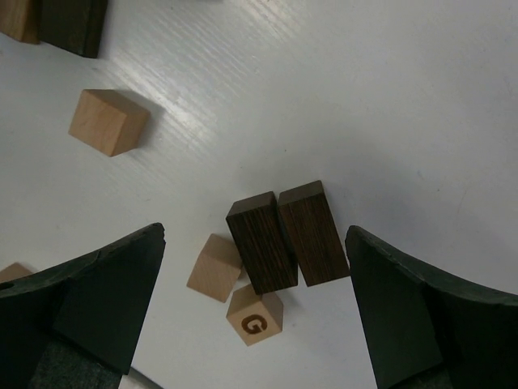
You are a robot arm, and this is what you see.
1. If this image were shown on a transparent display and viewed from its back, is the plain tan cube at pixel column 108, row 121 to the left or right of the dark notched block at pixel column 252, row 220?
right
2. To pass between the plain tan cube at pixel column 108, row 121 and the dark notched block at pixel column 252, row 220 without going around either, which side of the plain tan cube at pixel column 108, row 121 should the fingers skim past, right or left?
right
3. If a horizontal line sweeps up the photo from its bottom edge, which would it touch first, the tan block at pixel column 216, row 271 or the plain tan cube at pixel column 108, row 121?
the tan block
